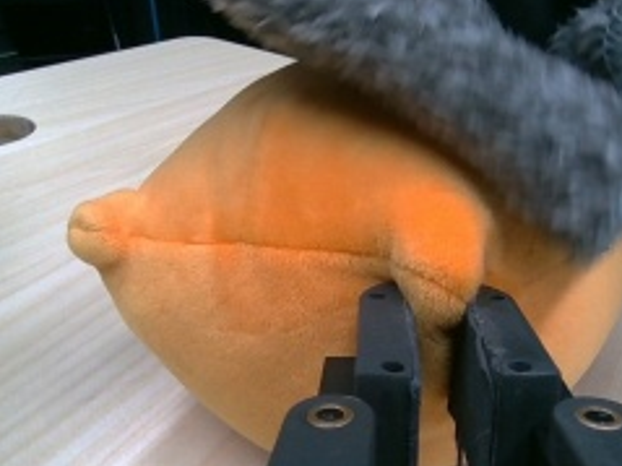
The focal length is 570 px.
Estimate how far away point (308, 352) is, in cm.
10.7
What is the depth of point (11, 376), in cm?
18.0
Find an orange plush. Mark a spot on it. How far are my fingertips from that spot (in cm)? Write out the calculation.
Where the fingertips would meet: pixel (430, 339), depth ≈ 11.4 cm
Orange plush: pixel (308, 204), depth ≈ 10.5 cm
Ahead = object depth - fingertip depth = 10.5 - 11.4 = -0.9 cm
Right of the fingertips ≈ -2.3 cm
Down from the fingertips ≈ -2.6 cm
Distance = sqrt(ahead^2 + right^2 + down^2) = sqrt((-0.9)^2 + (-2.3)^2 + (-2.6)^2) = 3.6 cm
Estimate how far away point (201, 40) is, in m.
0.51
